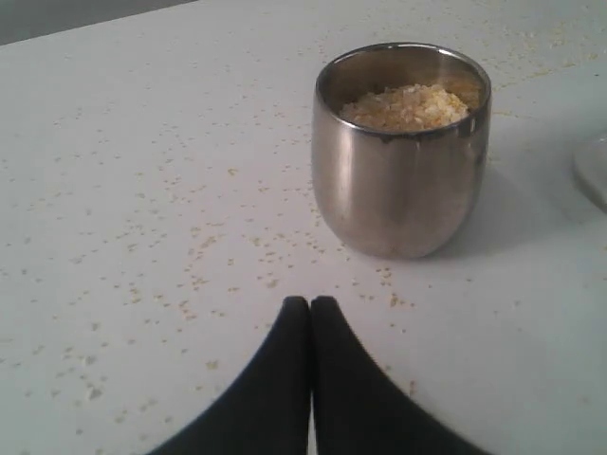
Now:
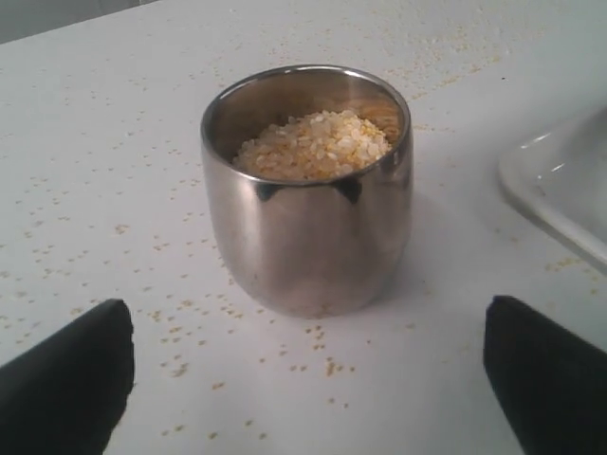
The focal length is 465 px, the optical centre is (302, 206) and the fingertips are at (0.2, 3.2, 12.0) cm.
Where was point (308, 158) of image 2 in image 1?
[397, 120]
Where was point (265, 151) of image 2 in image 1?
[361, 112]
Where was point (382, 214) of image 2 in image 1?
[455, 173]
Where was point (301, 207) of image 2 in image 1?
[387, 154]
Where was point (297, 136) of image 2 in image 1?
[390, 102]
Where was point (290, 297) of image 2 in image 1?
[368, 232]
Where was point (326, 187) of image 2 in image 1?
[411, 140]
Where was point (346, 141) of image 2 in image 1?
[432, 109]
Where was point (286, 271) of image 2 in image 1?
[369, 209]
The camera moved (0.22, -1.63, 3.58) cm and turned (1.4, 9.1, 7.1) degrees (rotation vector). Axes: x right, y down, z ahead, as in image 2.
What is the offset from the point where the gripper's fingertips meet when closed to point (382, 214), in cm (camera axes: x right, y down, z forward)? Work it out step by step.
Match in image 1: (455, 173)
Lens distortion: small
With the camera's turn undone = (455, 173) rotated by (-1.4, -9.1, -7.1) degrees = (372, 172)
Disparity in y = 172 - 214 = -42 px
Pixels from centre = 172 - 206 = -34 px
Depth = (focal length · move down - pixels from centre · move ahead) / disparity = (465 · (-1.63) - (-34) · 3.58) / (-42) = (-757.95 - (-121.72)) / (-42) = -636.23 / (-42) = 15.1 cm
Right of the camera = (x - centre x) · depth / focal length = (382 - 302) · 15.1 / 465 = 2.6 cm
Down from the camera = (y - centre y) · depth / focal length = (214 - 206) · 15.1 / 465 = 0.3 cm
From the fingertips = (right, down, depth) - fingertips = (2.6, 0.3, 15.1) - (0.2, 3.2, 12.0) = (2.4, -2.9, 3.1) cm
Between the fingers? no
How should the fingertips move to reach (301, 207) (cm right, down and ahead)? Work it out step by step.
Match in image 1: (387, 154)
Lens distortion: small
With the camera's turn undone = (387, 154) rotated by (-1.4, -9.1, -7.1) degrees = (306, 161)
Disparity in y = 161 - 207 = -46 px
Pixels from centre = 161 - 206 = -45 px
Depth = (focal length · move down - pixels from centre · move ahead) / disparity = (465 · (-1.63) - (-45) · 3.58) / (-46) = (-757.95 - (-161.1)) / (-46) = -596.85 / (-46) = 13.0 cm
Right of the camera = (x - centre x) · depth / focal length = (301 - 302) · 13.0 / 465 = 0.0 cm
Down from the camera = (y - centre y) · depth / focal length = (207 - 206) · 13.0 / 465 = 0.0 cm
From the fingertips = (right, down, depth) - fingertips = (0.0, 0.0, 13.0) - (0.2, 3.2, 12.0) = (-0.2, -3.2, 1.0) cm
Between the fingers? no
